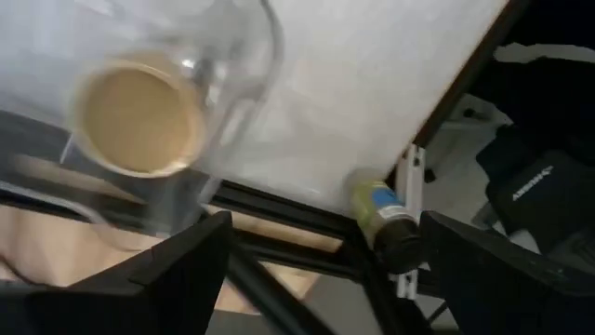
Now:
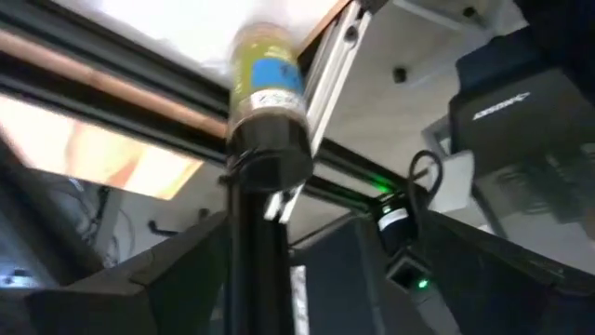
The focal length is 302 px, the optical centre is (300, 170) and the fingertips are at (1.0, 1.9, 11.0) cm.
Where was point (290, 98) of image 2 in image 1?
[401, 207]
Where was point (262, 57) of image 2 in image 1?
[373, 188]
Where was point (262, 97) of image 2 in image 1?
[386, 211]
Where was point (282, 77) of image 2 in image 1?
[391, 197]
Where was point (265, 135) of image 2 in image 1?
[398, 232]
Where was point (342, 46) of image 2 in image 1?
[414, 170]
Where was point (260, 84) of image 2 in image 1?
[381, 204]
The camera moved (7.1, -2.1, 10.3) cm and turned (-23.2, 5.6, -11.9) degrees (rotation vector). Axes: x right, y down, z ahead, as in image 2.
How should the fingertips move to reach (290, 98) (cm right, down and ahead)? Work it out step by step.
In image 1: (401, 207)
Lens distortion: small
Without the rotation = (401, 207) rotated by (23.2, -5.6, 11.9) degrees = (374, 101)
Shift in x = 374 - 290 = 84 px
Pixels from centre = 374 - 300 = 74 px
Depth = (focal length · move right - pixels from centre · move ahead) / shift = (302 · 7.1 - 74 · 10.3) / 84 = (2144.2 - 762.2) / 84 = 1382 / 84 = 16.5 cm
Right of the camera = (x - centre x) · depth / focal length = (290 - 300) · 16.5 / 302 = -0.5 cm
Down from the camera = (y - centre y) · depth / focal length = (98 - 170) · 16.5 / 302 = -3.9 cm
From the fingertips = (right, down, depth) - fingertips = (-0.5, -3.9, 16.5) - (1.0, 1.9, 11.0) = (-1.5, -5.8, 5.5) cm
Between the fingers? no
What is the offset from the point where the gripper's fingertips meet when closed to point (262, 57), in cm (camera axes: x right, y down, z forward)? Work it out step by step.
In image 1: (373, 188)
Lens distortion: small
Without the rotation = (373, 188) rotated by (23.2, -5.6, 11.9) degrees = (353, 76)
Shift in x = 353 - 262 = 91 px
Pixels from centre = 353 - 300 = 53 px
Depth = (focal length · move right - pixels from centre · move ahead) / shift = (302 · 7.1 - 53 · 10.3) / 91 = (2144.2 - 545.9) / 91 = 1598.3 / 91 = 17.6 cm
Right of the camera = (x - centre x) · depth / focal length = (262 - 300) · 17.6 / 302 = -2.2 cm
Down from the camera = (y - centre y) · depth / focal length = (57 - 170) · 17.6 / 302 = -6.6 cm
From the fingertips = (right, down, depth) - fingertips = (-2.2, -6.6, 17.6) - (1.0, 1.9, 11.0) = (-3.2, -8.5, 6.6) cm
Between the fingers? no
